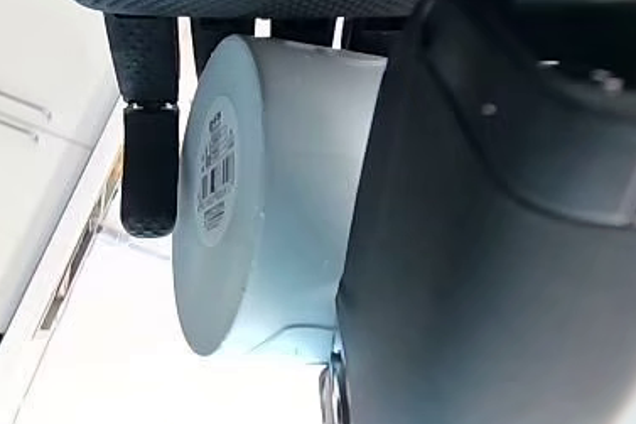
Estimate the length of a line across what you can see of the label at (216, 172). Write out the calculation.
Physical span ≈ 3.1 cm
Endpoints: (216, 98), (216, 242)
Span in the image = 242 - 98 = 144 px
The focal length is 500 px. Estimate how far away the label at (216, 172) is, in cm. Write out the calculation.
Distance from the camera = focal length · physical span / span in the image = 500 · 3.1 / 144 = 10.8 cm
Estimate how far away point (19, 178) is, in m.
1.041
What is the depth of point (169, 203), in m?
0.140
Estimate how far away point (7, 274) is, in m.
0.986
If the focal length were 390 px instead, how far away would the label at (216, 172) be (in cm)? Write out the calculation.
Distance from the camera = focal length · physical span / span in the image = 390 · 3.1 / 144 = 8.4 cm
